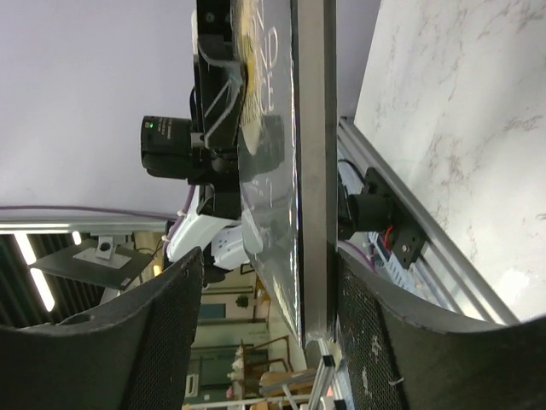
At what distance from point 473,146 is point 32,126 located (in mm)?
815

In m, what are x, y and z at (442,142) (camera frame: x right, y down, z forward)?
(0.217, -0.080, 0.420)

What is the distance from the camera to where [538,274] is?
290 mm

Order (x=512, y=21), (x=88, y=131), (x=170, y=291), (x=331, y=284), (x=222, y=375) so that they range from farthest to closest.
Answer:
(x=222, y=375) > (x=88, y=131) > (x=512, y=21) > (x=331, y=284) > (x=170, y=291)

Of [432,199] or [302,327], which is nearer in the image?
[302,327]

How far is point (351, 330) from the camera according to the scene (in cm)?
10.7

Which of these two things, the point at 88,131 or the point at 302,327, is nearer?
the point at 302,327

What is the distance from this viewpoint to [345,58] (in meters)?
0.70

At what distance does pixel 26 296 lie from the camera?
3.08 metres

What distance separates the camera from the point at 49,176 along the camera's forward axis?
0.78 metres

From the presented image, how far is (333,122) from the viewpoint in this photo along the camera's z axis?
0.11 metres

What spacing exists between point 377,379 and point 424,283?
0.41 metres

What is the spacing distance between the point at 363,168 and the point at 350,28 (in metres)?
0.28

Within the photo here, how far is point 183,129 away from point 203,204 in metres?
0.11

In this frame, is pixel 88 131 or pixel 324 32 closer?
pixel 324 32

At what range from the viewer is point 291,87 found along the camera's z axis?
0.367ft

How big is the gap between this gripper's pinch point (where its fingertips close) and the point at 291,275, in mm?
19

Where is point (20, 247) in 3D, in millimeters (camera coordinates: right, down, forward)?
(-2247, 370, 2949)

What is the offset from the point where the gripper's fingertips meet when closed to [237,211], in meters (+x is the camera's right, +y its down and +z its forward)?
(-0.040, -0.014, 0.268)

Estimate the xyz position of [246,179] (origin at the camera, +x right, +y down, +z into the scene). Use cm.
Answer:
(-1.7, -1.8, 23.5)

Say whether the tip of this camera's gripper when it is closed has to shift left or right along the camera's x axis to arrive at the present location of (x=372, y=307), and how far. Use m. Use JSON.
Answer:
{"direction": "right", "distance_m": 0.028}

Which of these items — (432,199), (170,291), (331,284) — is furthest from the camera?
(432,199)

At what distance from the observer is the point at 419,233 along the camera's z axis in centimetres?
45.2

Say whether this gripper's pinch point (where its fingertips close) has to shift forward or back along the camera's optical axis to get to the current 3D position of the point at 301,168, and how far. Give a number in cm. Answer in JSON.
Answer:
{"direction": "back", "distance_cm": 3.2}

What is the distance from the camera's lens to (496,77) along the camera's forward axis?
0.33 m

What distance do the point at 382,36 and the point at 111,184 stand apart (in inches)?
26.39

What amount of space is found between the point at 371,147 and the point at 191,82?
15.29 inches
